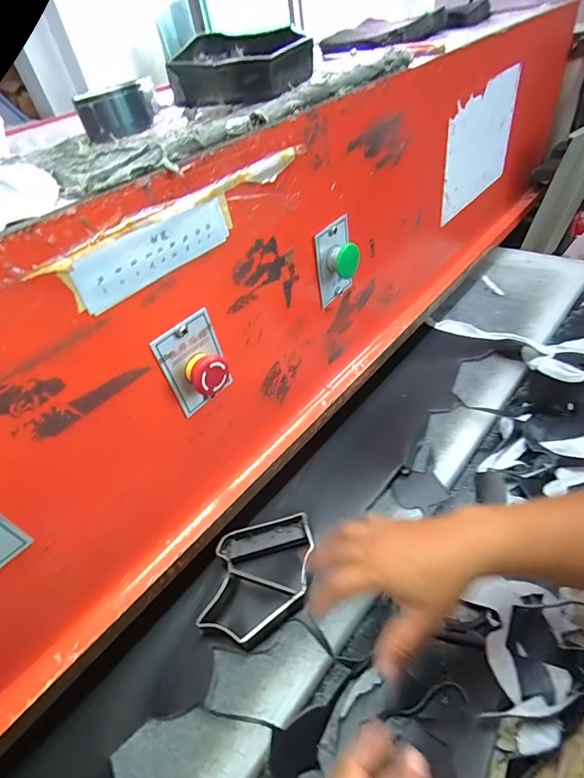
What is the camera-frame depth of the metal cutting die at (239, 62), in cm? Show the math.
Edges: (166, 72), (313, 60)
Physical span across the line of sight ≈ 13.4 cm
Span in the image = √((313 − 166)² + (72 − 60)²) = 147 px
Focal length ≈ 400 px
Distance from the camera = focal length × physical span ÷ span in the image = 400 × 13.4 ÷ 147 = 36.5 cm
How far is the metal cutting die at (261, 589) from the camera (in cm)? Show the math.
Edges: (284, 517), (247, 650)
Physical span across the line of sight ≈ 15.2 cm
Span in the image = √((284 − 247)² + (650 − 517)²) = 138 px
Distance from the camera = focal length × physical span ÷ span in the image = 400 × 15.2 ÷ 138 = 44.1 cm
